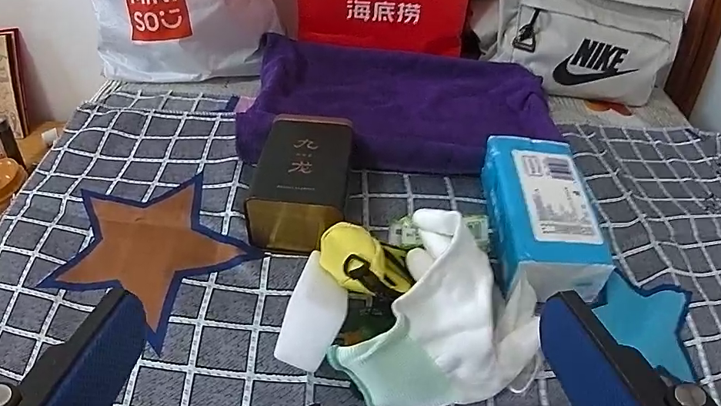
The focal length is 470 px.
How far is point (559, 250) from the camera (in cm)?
34.3
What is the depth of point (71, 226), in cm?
39.6
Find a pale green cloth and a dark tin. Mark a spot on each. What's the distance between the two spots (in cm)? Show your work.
Pale green cloth: at (389, 376), depth ≈ 27.4 cm
Dark tin: at (302, 179), depth ≈ 38.4 cm
Difference across the image ≈ 13.4 cm
Depth difference = 38.4 - 27.4 = 11.0 cm
Distance = sqrt(difference across the image^2 + depth difference^2) = sqrt(13.4^2 + 11.0^2) = 17.3 cm
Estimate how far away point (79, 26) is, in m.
0.738
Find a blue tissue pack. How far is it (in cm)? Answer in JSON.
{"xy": [543, 210], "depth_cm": 37.5}
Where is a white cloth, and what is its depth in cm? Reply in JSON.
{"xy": [458, 295], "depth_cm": 29.4}
